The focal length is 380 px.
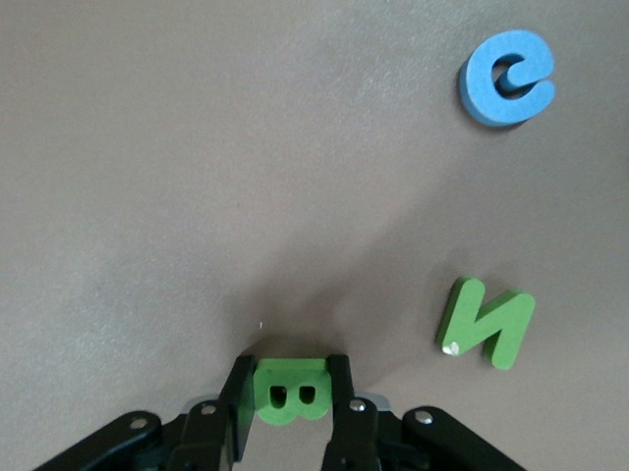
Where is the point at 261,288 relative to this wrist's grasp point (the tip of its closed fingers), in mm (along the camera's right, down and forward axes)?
(-11, -39, -10)

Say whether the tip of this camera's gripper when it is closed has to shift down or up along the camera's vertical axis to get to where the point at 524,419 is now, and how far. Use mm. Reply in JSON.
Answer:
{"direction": "down", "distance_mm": 18}

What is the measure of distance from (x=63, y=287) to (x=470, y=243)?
166mm

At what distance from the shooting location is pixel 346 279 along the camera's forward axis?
15.3 cm

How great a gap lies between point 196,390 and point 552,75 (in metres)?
0.189

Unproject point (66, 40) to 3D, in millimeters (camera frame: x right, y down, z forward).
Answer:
(-94, -74, 141)

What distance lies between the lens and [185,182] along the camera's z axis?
5.83 inches

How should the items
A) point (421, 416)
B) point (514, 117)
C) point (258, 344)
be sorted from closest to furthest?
1. point (421, 416)
2. point (514, 117)
3. point (258, 344)

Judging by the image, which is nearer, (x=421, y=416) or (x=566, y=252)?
(x=421, y=416)

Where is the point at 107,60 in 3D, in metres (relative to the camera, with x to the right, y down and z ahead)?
(-0.079, -0.067, 0.142)

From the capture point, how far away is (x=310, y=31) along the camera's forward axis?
0.140 meters

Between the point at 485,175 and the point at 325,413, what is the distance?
118 mm

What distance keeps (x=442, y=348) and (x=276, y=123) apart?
10.9cm

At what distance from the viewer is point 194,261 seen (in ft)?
0.500

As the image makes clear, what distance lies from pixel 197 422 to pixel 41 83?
0.137 m

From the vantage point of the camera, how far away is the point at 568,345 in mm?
156

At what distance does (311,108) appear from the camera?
14.3 centimetres

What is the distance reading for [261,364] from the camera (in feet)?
0.499

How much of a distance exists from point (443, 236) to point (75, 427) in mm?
176

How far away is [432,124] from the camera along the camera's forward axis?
14.4cm

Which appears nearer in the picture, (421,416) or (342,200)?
(421,416)

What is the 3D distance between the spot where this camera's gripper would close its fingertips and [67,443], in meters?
0.103

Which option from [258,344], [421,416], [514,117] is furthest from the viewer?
[258,344]

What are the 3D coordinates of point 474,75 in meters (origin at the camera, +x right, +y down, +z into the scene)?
(0.056, -0.058, 0.135)

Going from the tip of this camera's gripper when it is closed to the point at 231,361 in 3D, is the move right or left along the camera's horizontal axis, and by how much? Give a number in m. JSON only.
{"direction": "left", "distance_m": 0.025}

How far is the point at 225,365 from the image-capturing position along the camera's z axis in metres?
0.159
